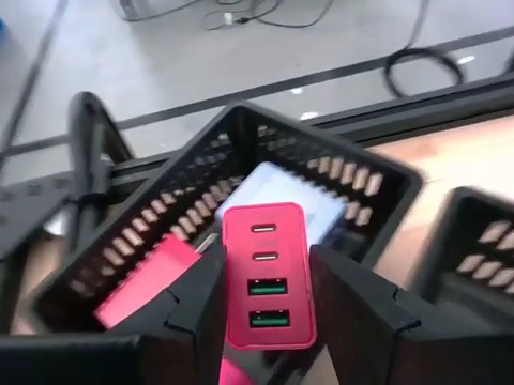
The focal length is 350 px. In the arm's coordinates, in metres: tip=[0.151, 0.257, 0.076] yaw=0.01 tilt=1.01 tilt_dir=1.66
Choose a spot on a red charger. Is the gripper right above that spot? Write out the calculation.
Red charger: at (266, 275)
Going straight down, the gripper lands at: (267, 256)
Error right in the picture ≈ 0.000 m
Error up in the picture ≈ -0.009 m
Picture right, in the arm's axes = (cos(yaw), sin(yaw)) = (cos(0.01), sin(0.01)) = (1.000, 0.010)
Picture up, in the arm's axes = (-sin(yaw), cos(yaw)) = (-0.010, 1.000)
Move = error right × picture right + error up × picture up = 0.000 × (1.000, 0.010) + (-0.009) × (-0.010, 1.000) = (0.000, -0.009) m
Target = tip + move = (0.151, 0.257) + (0.000, -0.009) = (0.151, 0.248) m
Length of the move = √(0.000² + (-0.009)²) = 0.009 m
Lined up (within 0.02 m)? 0.009 < 0.02, so yes
